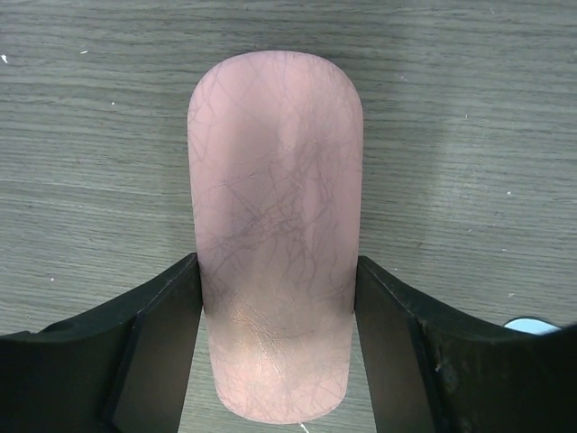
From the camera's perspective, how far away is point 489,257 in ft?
0.51

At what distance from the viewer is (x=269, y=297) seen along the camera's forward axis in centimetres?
12.5

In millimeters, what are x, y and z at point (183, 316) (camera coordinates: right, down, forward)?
(-33, 31, 116)

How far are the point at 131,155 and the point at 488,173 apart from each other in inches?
6.01

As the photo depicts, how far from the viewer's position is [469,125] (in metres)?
0.14

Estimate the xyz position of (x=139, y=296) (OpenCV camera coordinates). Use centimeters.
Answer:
(-4.0, 2.1, 9.7)

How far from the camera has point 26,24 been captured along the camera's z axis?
0.14m

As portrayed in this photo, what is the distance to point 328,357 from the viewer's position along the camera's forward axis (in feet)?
0.44

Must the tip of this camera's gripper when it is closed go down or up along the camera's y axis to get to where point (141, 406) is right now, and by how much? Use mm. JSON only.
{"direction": "down", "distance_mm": 26}

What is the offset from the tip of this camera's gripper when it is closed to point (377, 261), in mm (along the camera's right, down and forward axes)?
(45, 1, 13)

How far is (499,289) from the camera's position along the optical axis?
0.16 m

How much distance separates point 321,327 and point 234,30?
0.12 metres

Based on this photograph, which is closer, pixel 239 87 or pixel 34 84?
pixel 239 87

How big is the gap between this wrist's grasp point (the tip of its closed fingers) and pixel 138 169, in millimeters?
76

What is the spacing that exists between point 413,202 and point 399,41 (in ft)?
0.21

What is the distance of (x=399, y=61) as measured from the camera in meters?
0.13

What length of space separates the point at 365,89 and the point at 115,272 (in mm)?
148

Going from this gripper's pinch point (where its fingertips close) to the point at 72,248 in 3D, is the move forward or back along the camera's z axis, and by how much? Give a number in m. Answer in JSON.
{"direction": "forward", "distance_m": 0.030}

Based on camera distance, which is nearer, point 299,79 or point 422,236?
point 299,79

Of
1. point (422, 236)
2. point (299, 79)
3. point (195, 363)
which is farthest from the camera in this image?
point (195, 363)

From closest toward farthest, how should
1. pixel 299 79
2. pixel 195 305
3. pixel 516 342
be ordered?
pixel 516 342 → pixel 299 79 → pixel 195 305

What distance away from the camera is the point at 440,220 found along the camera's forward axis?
0.15 meters

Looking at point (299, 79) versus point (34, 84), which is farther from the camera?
point (34, 84)

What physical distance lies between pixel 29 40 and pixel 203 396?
0.644 feet

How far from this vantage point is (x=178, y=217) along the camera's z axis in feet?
0.55

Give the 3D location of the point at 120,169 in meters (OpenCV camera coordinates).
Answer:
(-0.074, -0.023, 0.161)
